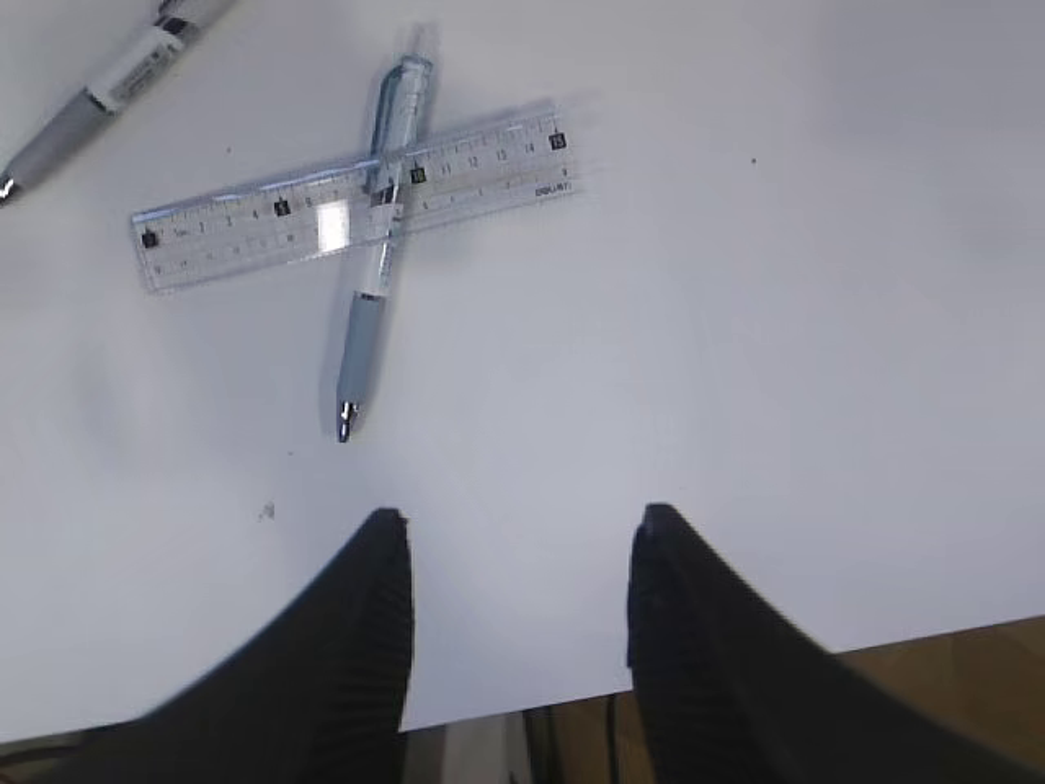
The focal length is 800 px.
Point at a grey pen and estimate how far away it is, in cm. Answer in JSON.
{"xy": [409, 82], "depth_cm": 27.9}
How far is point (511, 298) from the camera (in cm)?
29.8
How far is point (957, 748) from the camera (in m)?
0.063
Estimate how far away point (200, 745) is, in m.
0.064
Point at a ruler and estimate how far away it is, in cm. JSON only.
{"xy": [510, 162], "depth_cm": 28.2}
